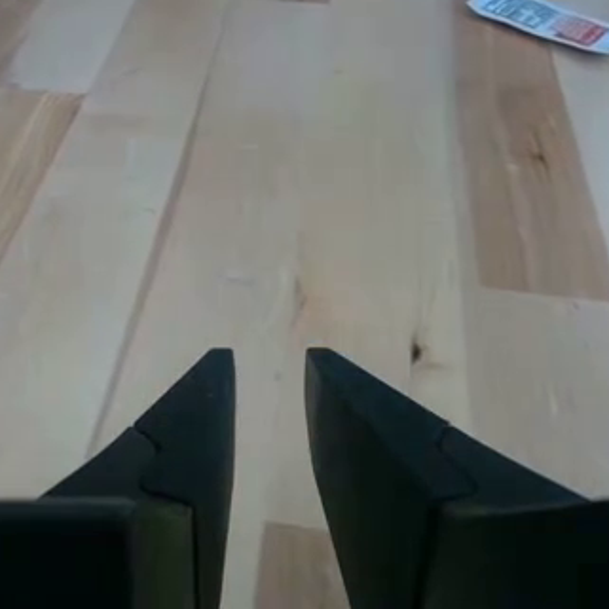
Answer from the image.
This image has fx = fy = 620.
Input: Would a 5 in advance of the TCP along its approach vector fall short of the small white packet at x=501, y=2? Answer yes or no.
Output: Yes.
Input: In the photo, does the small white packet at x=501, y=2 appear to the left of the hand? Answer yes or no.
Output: No.
